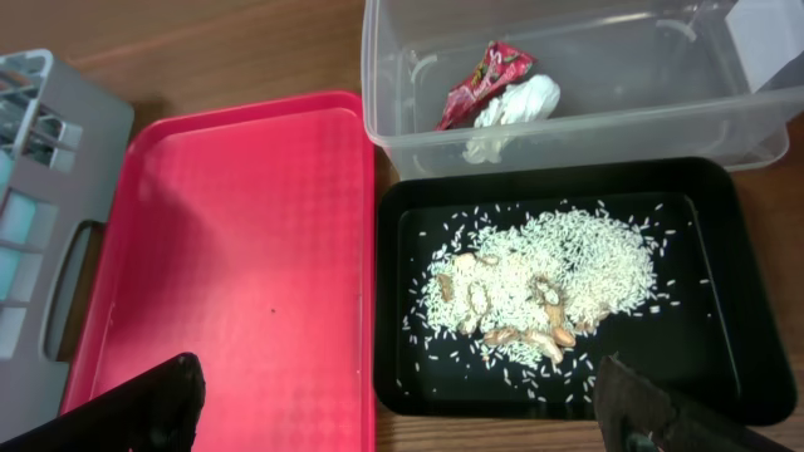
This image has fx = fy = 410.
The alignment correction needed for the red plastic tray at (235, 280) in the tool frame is 16.0 cm left and 14.3 cm down.
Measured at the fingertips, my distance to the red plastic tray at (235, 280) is 34.1 cm.
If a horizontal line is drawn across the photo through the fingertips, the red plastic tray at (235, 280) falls above it.
